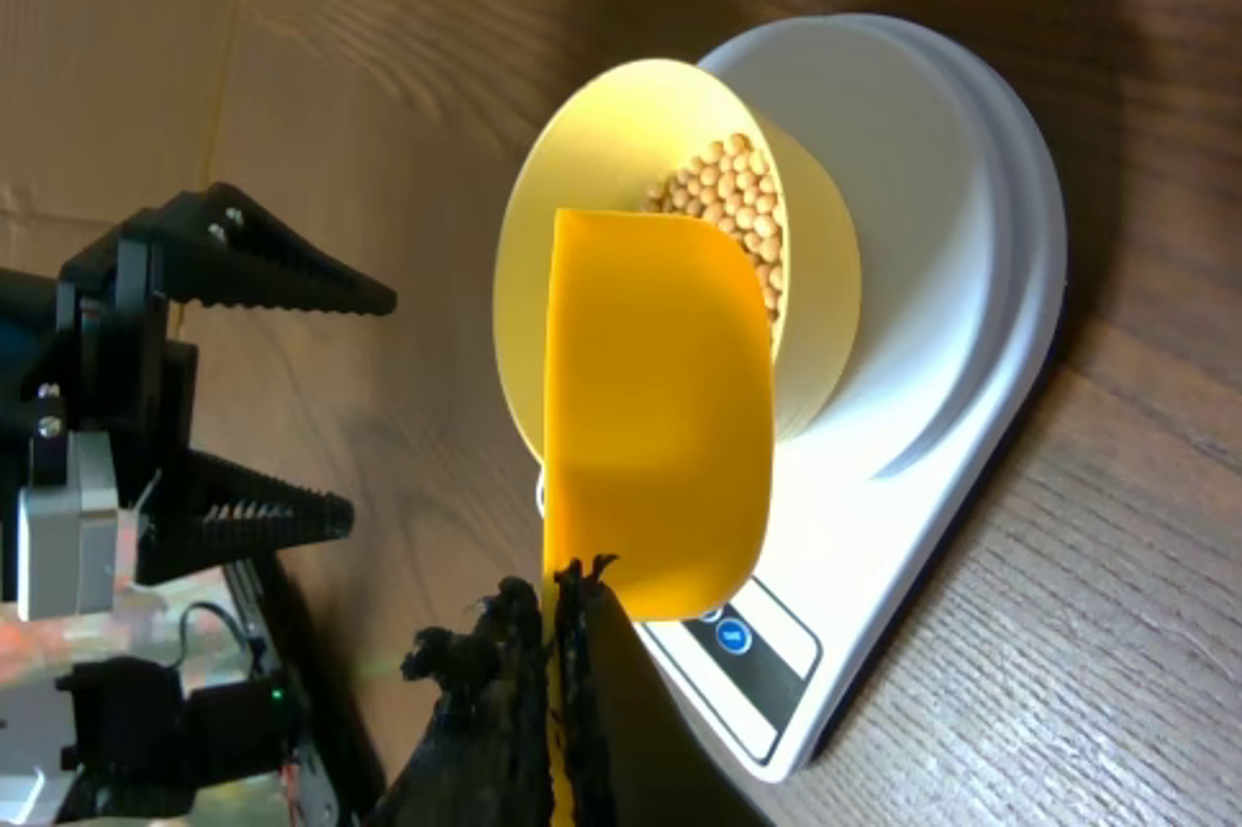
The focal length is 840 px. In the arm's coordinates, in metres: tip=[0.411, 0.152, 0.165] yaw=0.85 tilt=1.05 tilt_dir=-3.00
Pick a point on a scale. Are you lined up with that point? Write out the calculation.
Scale: pixel (896, 106)
Where the gripper would land if lowered straight down: (1117, 584)
Gap right in the image ~ -0.021 m
Gap up in the image ~ 0.118 m
Image right, in the arm's axes = (cos(yaw), sin(yaw)) = (cos(0.85), sin(0.85)) = (0.660, 0.751)
Image up, in the arm's axes = (-sin(yaw), cos(yaw)) = (-0.751, 0.660)
Move = gap right * image right + gap up * image up = -0.021 * (0.660, 0.751) + 0.118 * (-0.751, 0.660) = (-0.102, 0.062) m
New position = tip + move = (0.411, 0.152) + (-0.102, 0.062) = (0.309, 0.214) m
Distance to move = sqrt((-0.102)**2 + 0.062**2) = 0.119 m
Lined up (within 0.02 m)? 0.119 >= 0.02, so no
